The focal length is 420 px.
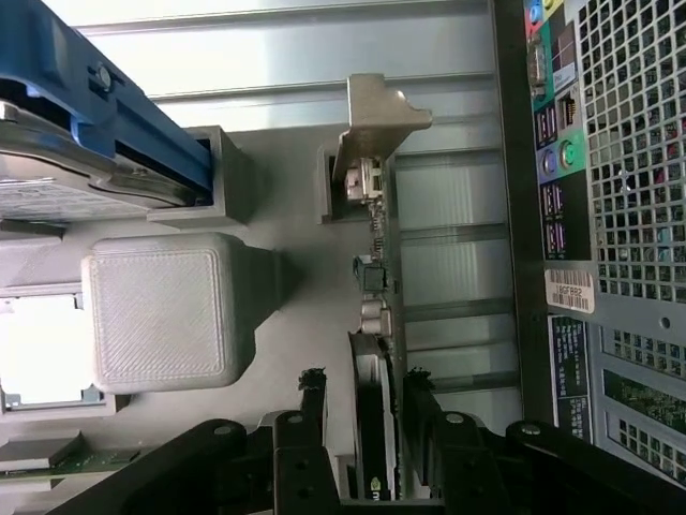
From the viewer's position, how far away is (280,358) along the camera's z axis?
216 mm

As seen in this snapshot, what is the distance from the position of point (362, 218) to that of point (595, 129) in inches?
4.17

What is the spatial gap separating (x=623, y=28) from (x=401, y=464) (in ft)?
0.54

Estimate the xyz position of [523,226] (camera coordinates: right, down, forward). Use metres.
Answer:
(0.089, -0.018, 0.206)

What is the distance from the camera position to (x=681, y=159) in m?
0.12

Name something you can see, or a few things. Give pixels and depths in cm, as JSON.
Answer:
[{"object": "grey tray", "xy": [291, 215], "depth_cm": 21.7}, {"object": "case", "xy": [632, 161], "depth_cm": 14.3}, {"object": "silvery bracket", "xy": [370, 119], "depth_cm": 9.5}]

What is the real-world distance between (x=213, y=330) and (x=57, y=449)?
182 mm

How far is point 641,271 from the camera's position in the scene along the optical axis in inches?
5.61

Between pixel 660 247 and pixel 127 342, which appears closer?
pixel 127 342

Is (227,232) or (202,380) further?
(227,232)

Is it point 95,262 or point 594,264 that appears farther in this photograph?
point 594,264

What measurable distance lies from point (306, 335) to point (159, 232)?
0.295 feet

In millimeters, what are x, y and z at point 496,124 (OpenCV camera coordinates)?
(81, -72, 220)

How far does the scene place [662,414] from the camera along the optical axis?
0.16m

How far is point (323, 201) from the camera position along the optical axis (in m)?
0.18

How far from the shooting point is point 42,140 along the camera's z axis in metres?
0.08

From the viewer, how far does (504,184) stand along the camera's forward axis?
0.22m

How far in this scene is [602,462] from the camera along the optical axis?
0.09 m
